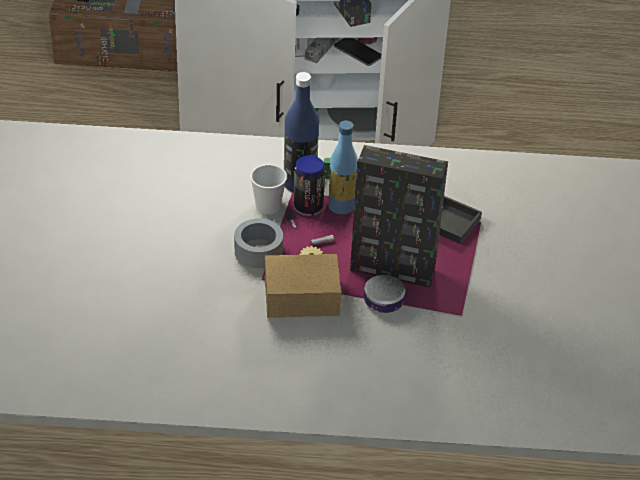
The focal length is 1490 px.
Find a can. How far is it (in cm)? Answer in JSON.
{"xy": [384, 294], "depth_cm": 308.1}
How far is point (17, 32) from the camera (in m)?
5.238
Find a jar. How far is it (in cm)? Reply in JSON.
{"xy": [309, 185], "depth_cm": 322.8}
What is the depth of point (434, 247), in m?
3.066
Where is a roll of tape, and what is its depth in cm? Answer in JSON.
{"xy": [257, 232], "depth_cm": 322.6}
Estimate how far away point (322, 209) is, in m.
3.305
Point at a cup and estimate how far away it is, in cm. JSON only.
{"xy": [268, 187], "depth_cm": 323.3}
